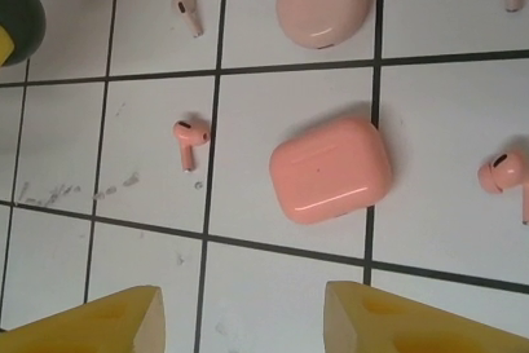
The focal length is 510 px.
Input: Moving the salmon charging case at x=331, y=171 horizontally to reach the coral earbud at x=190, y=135: right or left?
Output: left
Input: If the camera-carrying gripper advances 0.07 m, do the fingertips stop short of the point even with the salmon charging case at x=331, y=171?
Output: yes
